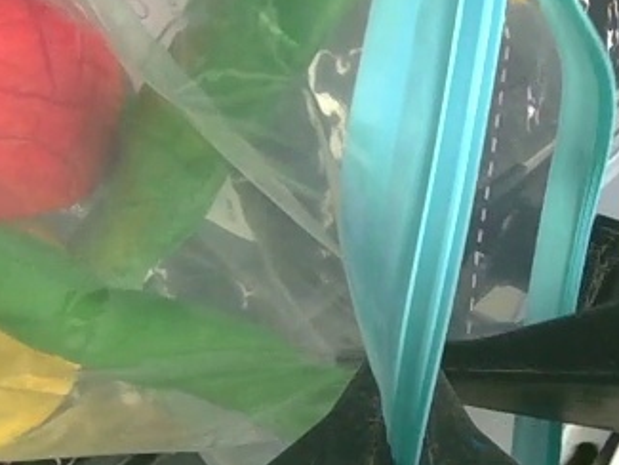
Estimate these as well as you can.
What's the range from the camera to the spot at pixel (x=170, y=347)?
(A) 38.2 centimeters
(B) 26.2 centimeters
(B) 26.2 centimeters
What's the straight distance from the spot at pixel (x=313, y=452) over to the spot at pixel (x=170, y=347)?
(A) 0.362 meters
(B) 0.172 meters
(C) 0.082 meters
(B) 0.172 meters
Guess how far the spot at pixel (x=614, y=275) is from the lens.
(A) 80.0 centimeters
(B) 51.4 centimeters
(B) 51.4 centimeters
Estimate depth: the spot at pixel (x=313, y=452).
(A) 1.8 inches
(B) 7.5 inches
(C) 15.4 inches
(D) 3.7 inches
(D) 3.7 inches
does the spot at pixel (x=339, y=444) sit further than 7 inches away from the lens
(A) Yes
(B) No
(B) No
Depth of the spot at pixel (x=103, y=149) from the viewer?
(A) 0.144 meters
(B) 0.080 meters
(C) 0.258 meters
(C) 0.258 meters
